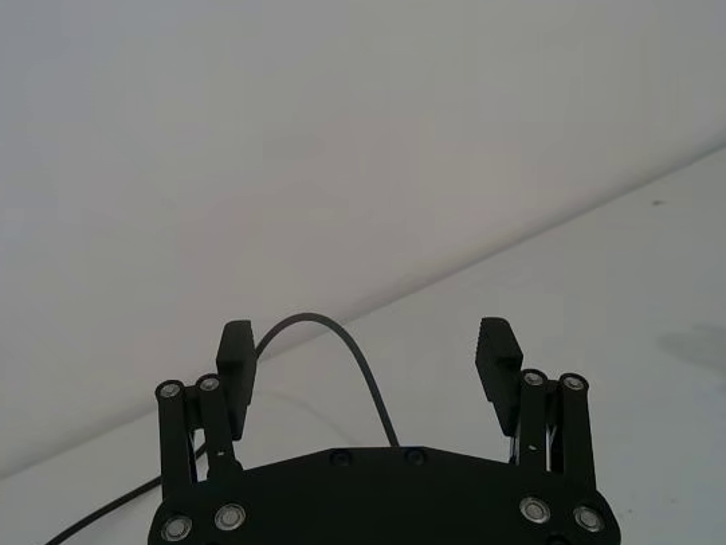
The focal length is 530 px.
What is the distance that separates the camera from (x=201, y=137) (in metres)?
0.336

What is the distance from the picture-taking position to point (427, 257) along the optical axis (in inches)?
19.07

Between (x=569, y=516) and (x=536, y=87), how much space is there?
465mm

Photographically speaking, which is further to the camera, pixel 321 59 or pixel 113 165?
pixel 321 59

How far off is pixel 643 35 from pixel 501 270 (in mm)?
283

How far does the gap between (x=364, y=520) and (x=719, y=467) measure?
0.818 feet

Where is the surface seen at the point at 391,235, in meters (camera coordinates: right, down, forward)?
(0.024, -0.031, 0.452)

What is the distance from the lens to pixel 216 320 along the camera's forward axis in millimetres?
384

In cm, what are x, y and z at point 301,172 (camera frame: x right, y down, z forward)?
(-4.5, -7.3, 38.6)

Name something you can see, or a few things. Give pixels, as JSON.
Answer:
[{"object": "cable", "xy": [352, 347]}]

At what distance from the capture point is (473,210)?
0.501m

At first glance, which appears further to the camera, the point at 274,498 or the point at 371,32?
the point at 371,32

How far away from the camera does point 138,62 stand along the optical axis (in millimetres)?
302

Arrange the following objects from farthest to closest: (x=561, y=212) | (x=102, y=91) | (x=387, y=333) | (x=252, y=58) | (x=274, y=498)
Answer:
(x=561, y=212) > (x=387, y=333) > (x=252, y=58) > (x=102, y=91) > (x=274, y=498)

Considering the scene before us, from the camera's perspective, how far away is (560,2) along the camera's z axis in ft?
1.504

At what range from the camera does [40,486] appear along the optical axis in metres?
0.341

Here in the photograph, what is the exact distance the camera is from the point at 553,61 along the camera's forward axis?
0.487 meters

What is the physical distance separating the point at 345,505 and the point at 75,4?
296 mm
